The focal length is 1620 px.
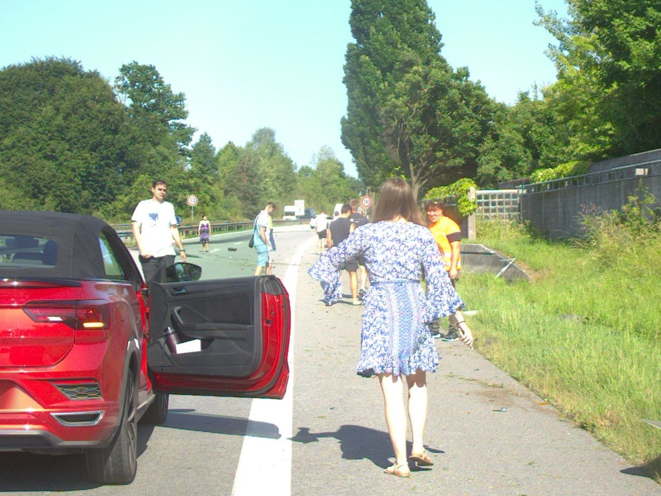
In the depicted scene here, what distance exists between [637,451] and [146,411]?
3.26m

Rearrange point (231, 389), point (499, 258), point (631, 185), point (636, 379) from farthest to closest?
point (499, 258) > point (631, 185) > point (636, 379) > point (231, 389)

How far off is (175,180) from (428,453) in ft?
41.4

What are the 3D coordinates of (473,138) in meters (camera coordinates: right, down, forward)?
(4.98, -3.78, 56.13)

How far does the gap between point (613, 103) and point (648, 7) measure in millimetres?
8813

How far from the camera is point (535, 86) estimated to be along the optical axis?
57275 mm

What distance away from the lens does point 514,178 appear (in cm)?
5447

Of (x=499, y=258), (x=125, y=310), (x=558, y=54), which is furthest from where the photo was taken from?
(x=558, y=54)

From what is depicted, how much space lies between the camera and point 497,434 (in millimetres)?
11221

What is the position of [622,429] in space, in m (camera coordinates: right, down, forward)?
(2.01, 1.24, 11.17)

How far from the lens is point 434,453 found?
9.27 m

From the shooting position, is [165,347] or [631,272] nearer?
[165,347]

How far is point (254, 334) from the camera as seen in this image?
10.4m

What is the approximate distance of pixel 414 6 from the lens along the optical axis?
6531 cm

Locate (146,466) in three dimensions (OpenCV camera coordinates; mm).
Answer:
(-1091, 1289, 9593)

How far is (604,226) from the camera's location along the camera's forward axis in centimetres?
3392

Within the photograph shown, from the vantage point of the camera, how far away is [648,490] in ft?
29.6

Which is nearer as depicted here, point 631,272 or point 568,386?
point 568,386

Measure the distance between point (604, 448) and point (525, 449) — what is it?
52 centimetres

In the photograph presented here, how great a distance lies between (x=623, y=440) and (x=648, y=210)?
20.1 meters

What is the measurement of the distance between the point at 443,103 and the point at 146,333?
47124 millimetres

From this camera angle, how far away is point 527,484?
9267 millimetres

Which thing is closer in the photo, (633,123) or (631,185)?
(631,185)
